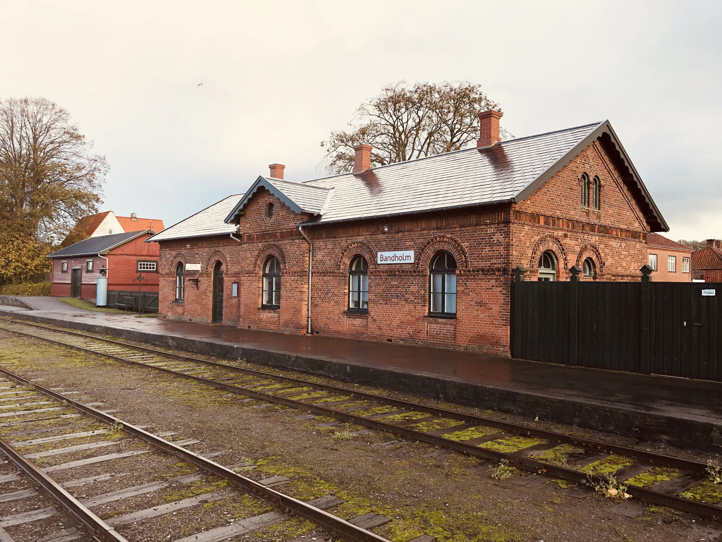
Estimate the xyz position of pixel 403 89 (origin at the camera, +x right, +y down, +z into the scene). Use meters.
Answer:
(2.59, -11.12, 33.28)

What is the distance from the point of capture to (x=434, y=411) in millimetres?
8438

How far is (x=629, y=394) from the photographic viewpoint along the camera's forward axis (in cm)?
841

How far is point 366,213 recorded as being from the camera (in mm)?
15664

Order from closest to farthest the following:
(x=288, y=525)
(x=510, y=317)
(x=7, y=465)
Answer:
(x=288, y=525), (x=7, y=465), (x=510, y=317)

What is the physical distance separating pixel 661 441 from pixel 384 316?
8959mm

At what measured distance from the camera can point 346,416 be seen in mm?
7984

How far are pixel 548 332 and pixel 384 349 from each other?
13.1ft

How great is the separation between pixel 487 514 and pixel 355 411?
4032mm

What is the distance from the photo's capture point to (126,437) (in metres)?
6.95

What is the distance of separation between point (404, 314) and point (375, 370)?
434 centimetres

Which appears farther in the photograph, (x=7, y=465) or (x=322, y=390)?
(x=322, y=390)

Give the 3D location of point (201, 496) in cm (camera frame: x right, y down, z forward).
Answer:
(-148, 209, 503)

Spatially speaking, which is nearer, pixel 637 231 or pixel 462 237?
pixel 462 237

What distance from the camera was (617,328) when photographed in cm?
1076

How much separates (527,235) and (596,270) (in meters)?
3.68

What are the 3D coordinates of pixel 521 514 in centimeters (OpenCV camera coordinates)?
(141, 214, 476)

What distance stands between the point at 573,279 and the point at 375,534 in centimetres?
866

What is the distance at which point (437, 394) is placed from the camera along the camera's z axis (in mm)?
9555

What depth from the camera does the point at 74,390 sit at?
32.8 ft

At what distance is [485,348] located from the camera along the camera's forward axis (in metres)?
12.8

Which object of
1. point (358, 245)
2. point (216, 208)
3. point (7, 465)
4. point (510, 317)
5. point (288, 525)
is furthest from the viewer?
point (216, 208)

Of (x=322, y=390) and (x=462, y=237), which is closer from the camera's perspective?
(x=322, y=390)
